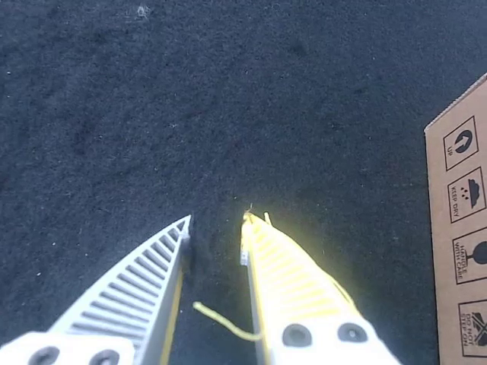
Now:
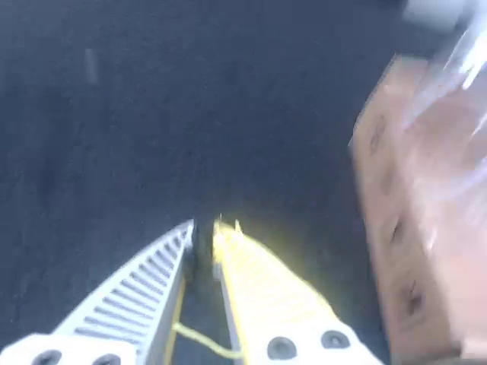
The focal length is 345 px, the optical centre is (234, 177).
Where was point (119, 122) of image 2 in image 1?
[169, 82]
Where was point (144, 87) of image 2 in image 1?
[201, 44]
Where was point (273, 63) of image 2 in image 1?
[347, 37]
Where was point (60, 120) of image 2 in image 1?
[106, 70]
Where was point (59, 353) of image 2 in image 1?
on the gripper
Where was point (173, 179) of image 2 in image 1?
[221, 157]
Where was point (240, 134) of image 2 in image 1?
[301, 116]
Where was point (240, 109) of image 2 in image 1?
[304, 86]
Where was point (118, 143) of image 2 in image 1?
[166, 106]
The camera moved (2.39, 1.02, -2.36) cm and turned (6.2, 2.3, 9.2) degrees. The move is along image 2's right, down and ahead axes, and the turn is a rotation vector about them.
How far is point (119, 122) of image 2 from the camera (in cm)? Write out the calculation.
Same point in image 1: (169, 82)
Lens distortion: small
Without the rotation = (169, 82) rotated by (-6.2, -2.3, -9.2) degrees = (145, 133)
Disparity in x = 145 − 119 = 26 px
Pixels from centre = 145 − 234 = -89 px
Depth = (focal length × move right − pixels from centre × move ahead) / disparity = (345 × 2.39 − (-89) × (-2.36)) / 26 = (824.55 − 210.04) / 26 = 614.51 / 26 = 23.6 cm
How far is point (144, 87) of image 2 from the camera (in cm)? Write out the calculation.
Same point in image 1: (201, 44)
Lens distortion: small
Without the rotation = (201, 44) rotated by (-6.2, -2.3, -9.2) degrees = (171, 92)
Disparity in x = 171 − 144 = 27 px
Pixels from centre = 171 − 234 = -63 px
Depth = (focal length × move right − pixels from centre × move ahead) / disparity = (345 × 2.39 − (-63) × (-2.36)) / 27 = (824.55 − 148.68) / 27 = 675.87 / 27 = 25.0 cm
